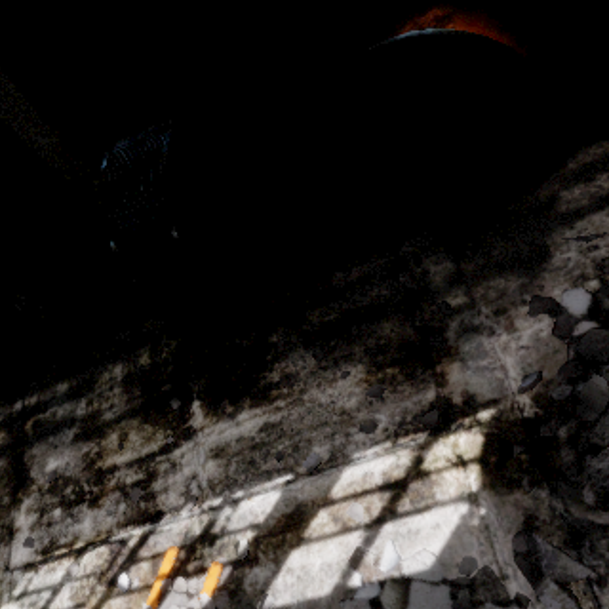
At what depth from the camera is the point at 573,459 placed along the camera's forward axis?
198 inches

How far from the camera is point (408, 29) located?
6.00 meters

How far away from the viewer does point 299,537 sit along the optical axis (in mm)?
5578

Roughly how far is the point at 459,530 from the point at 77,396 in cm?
530

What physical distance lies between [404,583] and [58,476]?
4.61m

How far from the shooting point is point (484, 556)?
487 cm

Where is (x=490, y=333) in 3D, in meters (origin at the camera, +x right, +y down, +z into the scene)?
(1.75, 0.35, 6.00)

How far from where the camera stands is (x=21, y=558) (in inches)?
268

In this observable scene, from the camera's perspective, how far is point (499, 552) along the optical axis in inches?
191

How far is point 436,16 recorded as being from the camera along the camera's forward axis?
232 inches

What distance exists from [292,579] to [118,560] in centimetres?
213

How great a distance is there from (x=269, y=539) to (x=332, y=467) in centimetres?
94

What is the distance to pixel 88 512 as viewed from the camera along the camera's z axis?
677cm

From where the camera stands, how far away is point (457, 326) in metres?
6.19

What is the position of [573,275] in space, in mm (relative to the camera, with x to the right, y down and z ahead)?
(2486, -203, 6006)

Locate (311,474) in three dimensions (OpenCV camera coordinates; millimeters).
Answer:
(57, 1738, 5905)
